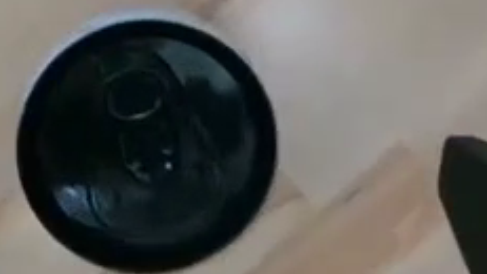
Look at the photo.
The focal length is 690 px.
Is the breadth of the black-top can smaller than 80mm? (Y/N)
Y
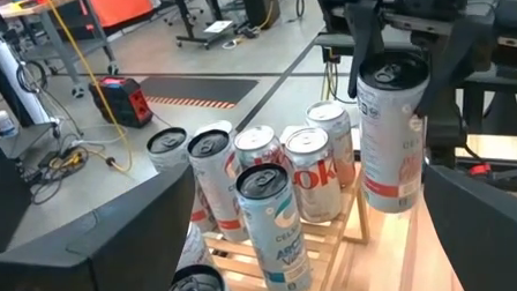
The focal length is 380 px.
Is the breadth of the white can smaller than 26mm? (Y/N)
N
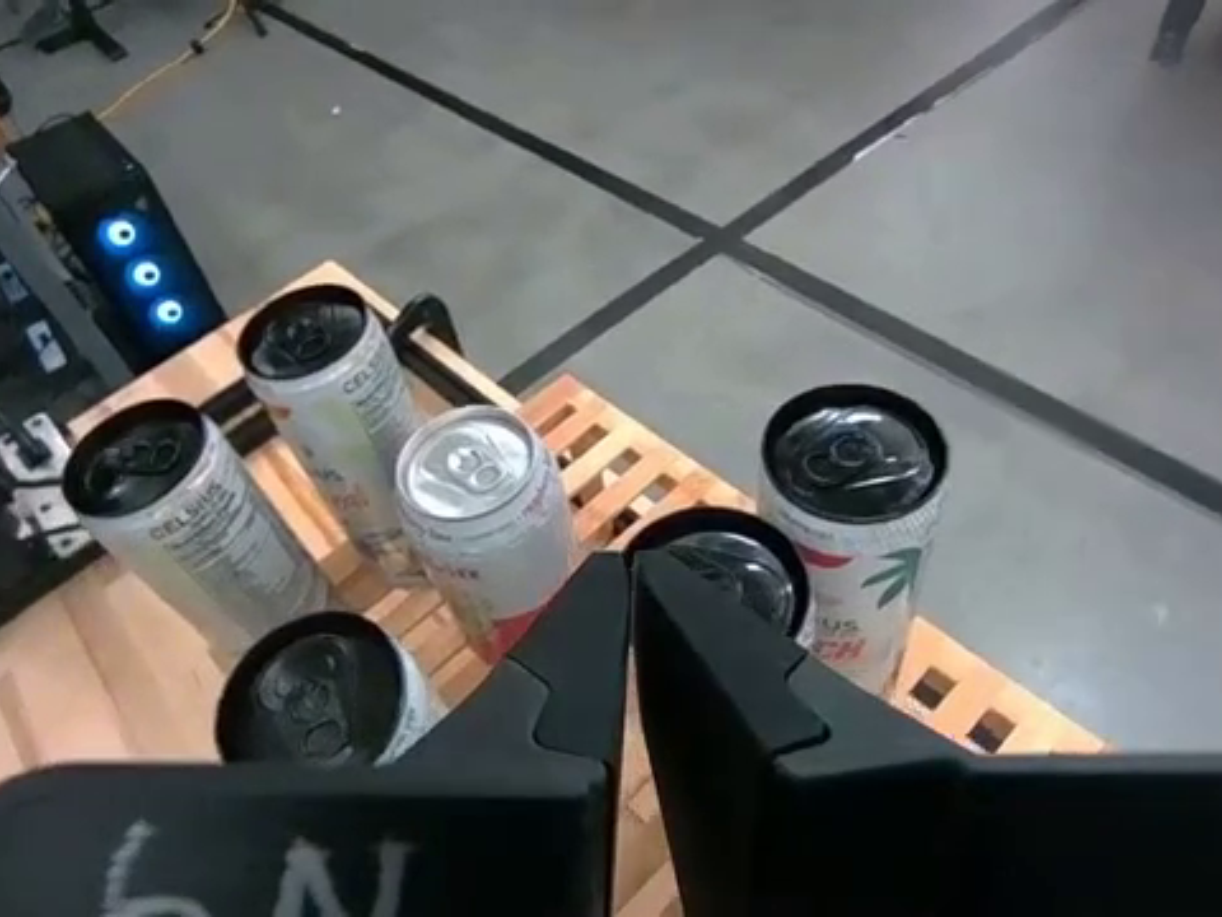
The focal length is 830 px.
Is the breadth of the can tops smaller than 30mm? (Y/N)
N
